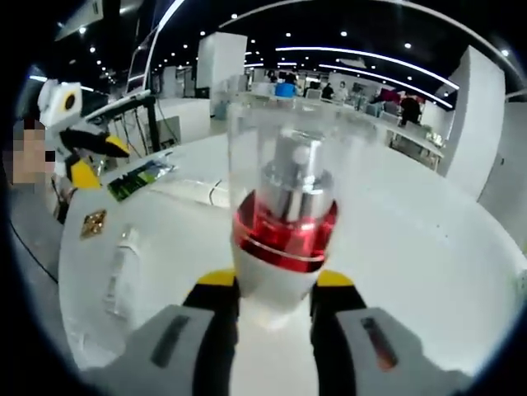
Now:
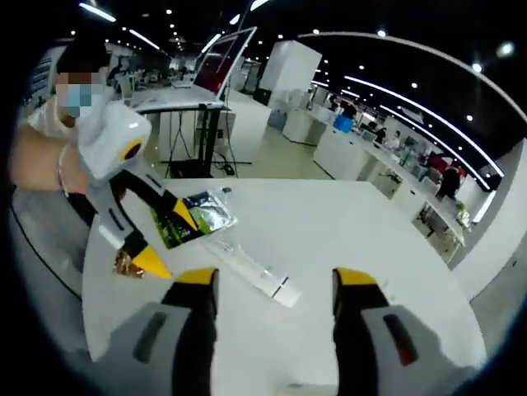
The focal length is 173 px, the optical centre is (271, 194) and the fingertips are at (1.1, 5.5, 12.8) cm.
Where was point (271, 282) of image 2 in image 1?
[204, 188]
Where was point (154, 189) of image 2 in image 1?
[91, 133]
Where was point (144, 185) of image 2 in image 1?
[85, 134]
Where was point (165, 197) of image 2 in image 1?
[100, 135]
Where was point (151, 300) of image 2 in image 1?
[107, 246]
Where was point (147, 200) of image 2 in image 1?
[91, 148]
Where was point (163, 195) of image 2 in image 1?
[99, 134]
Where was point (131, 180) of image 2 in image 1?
[76, 135]
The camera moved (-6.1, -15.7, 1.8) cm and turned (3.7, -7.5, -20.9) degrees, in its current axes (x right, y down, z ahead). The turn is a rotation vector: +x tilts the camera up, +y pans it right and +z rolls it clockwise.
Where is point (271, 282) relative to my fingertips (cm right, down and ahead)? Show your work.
In image 1: (204, 188)
Lens distortion: too large to triangulate
Estimated depth ≈ 27.0 cm
Right of the camera ≈ 0.0 cm
Down from the camera ≈ 15.1 cm
Offset = (right, down, depth) - fingertips = (0.0, 15.1, 27.0) - (1.1, 5.5, 12.8) = (-1.1, 9.6, 14.2) cm
Is that point where the fingertips would close? no
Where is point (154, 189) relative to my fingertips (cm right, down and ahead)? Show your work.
In image 1: (91, 133)
Lens distortion: too large to triangulate
Estimated depth ≈ 17.7 cm
Right of the camera ≈ -14.3 cm
Down from the camera ≈ -0.6 cm
Offset = (right, down, depth) - fingertips = (-14.3, -0.6, 17.7) - (1.1, 5.5, 12.8) = (-15.4, -6.1, 4.9) cm
Is that point where the fingertips would close? no
